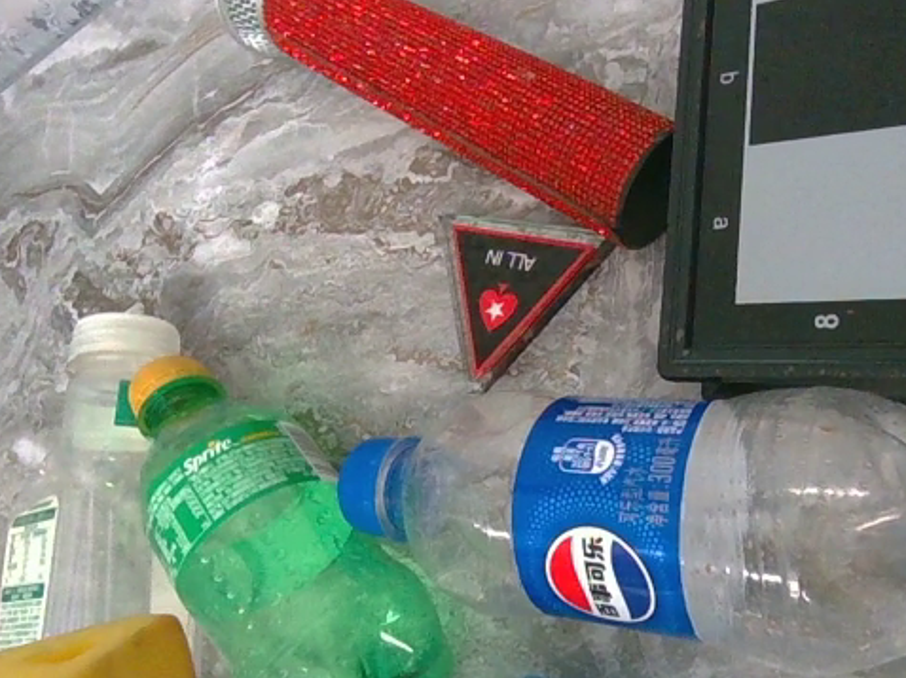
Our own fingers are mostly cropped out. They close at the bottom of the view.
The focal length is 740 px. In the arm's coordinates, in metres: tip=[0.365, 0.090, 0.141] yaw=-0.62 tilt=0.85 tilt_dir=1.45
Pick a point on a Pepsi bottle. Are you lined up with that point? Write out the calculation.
Pepsi bottle: at (700, 517)
Spot straight below the gripper: (719, 619)
Offset right in the image ≈ -0.001 m
Offset up in the image ≈ 0.020 m
Image right, in the arm's axes = (cos(yaw), sin(yaw)) = (cos(-0.62), sin(-0.62)) = (0.814, -0.581)
Image up, in the arm's axes = (-sin(yaw), cos(yaw)) = (0.581, 0.814)
Move = offset right × image right + offset up × image up = -0.001 × (0.814, -0.581) + 0.020 × (0.581, 0.814) = (0.011, 0.017) m
Goal = tip + move = (0.365, 0.090) + (0.011, 0.017) = (0.376, 0.107) m
Distance to move = √(0.011² + 0.017²) = 0.02025 m
Lined up (within 0.02 m)? 0.02025 ≥ 0.02, so no
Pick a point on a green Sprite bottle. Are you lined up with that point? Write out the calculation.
Green Sprite bottle: at (266, 557)
Spot straight below the gripper: (719, 619)
Offset right in the image ≈ -0.131 m
Offset up in the image ≈ 0.016 m
Image right, in the arm's axes = (cos(yaw), sin(yaw)) = (cos(-0.62), sin(-0.62)) = (0.814, -0.581)
Image up, in the arm's axes = (-sin(yaw), cos(yaw)) = (0.581, 0.814)
Move = offset right × image right + offset up × image up = -0.131 × (0.814, -0.581) + 0.016 × (0.581, 0.814) = (-0.097, 0.089) m
Goal = tip + move = (0.365, 0.090) + (-0.097, 0.089) = (0.268, 0.179) m
Distance to move = √((-0.097)² + 0.089²) = 0.132 m
Lined up (within 0.02 m)? 0.132 ≥ 0.02, so no
